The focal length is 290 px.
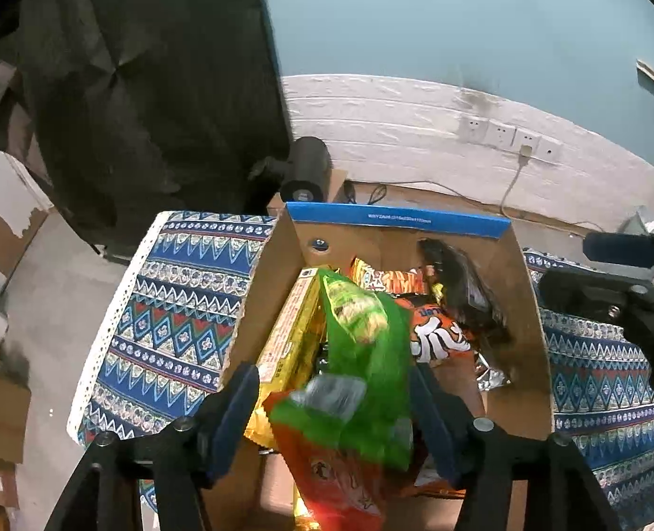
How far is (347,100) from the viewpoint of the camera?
72.7 centimetres

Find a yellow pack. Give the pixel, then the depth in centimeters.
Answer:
[291, 345], 21.5 centimeters

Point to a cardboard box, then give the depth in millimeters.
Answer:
[526, 349], 186 millimeters

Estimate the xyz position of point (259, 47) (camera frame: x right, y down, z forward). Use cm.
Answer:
(-16.6, -54.4, 55.4)

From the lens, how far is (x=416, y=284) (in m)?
0.289

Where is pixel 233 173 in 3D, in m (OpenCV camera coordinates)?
(-0.215, -0.214, 0.624)

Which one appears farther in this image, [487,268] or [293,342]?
[487,268]

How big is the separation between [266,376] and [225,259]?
22.2cm

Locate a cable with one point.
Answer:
(514,183)

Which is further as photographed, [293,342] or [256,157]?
[256,157]

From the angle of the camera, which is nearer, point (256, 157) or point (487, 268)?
point (487, 268)

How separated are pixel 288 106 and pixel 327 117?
0.124 m

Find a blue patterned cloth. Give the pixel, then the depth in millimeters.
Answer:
[177, 313], 345 millimeters

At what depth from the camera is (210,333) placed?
32.9cm

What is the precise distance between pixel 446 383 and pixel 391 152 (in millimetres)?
801

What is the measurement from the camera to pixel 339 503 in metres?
0.134

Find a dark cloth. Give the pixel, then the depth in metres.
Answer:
(145, 91), 0.319 metres

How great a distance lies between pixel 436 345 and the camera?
20.2 centimetres

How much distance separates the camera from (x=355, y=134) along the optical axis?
817mm

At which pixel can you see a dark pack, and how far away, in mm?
(465, 293), 212 mm

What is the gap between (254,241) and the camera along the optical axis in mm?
382

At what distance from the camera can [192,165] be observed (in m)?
0.487

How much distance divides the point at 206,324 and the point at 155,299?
0.098 m
